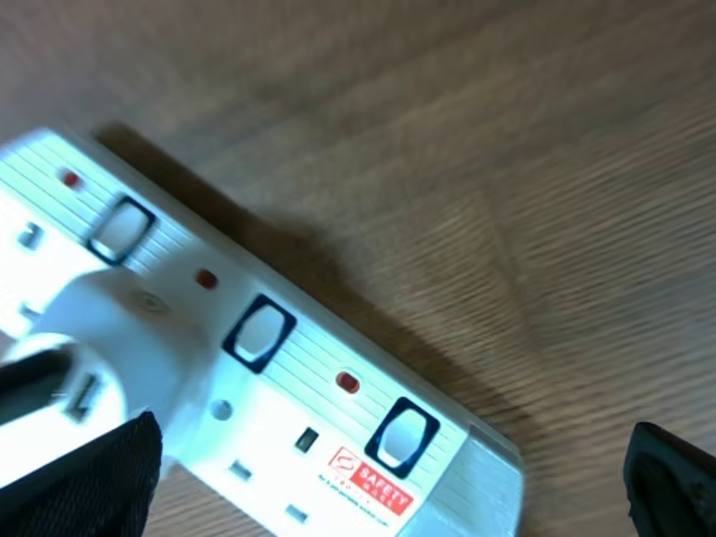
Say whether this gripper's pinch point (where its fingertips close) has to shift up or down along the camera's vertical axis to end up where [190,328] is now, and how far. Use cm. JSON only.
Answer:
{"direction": "up", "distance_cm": 1.8}

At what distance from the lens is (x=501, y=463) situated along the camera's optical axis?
0.144 meters

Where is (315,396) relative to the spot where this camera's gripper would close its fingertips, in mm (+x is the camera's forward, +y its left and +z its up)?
(52, 19, -4)

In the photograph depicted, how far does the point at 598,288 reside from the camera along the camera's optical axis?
5.74 inches

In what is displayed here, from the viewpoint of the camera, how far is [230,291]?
151 mm

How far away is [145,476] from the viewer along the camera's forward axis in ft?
0.308

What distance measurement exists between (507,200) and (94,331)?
0.390 ft

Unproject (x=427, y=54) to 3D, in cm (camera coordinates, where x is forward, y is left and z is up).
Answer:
(14.7, -2.2, 6.6)

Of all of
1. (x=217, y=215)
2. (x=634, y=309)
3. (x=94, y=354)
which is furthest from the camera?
(x=217, y=215)

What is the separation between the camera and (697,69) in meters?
0.131

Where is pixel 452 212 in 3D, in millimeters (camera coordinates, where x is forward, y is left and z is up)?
(152, -30, 18)

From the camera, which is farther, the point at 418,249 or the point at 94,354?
the point at 418,249

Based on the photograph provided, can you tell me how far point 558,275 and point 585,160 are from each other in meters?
0.036

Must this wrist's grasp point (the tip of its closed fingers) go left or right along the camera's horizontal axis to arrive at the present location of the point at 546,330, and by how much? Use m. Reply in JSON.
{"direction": "right", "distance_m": 0.054}

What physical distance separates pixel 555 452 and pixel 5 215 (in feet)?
0.625

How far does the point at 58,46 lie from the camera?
173 millimetres

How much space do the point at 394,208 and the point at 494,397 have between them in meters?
0.071

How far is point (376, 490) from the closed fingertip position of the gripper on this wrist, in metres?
0.060

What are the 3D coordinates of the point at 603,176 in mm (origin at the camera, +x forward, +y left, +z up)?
(141, -74, 28)

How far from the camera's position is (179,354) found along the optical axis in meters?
0.127

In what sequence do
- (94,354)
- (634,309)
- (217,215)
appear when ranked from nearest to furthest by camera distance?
(94,354) < (634,309) < (217,215)

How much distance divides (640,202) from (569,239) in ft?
0.077

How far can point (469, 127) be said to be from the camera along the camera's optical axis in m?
0.147

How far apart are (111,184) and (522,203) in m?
0.129

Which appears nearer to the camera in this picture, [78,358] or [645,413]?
[78,358]

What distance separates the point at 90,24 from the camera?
16.9 cm
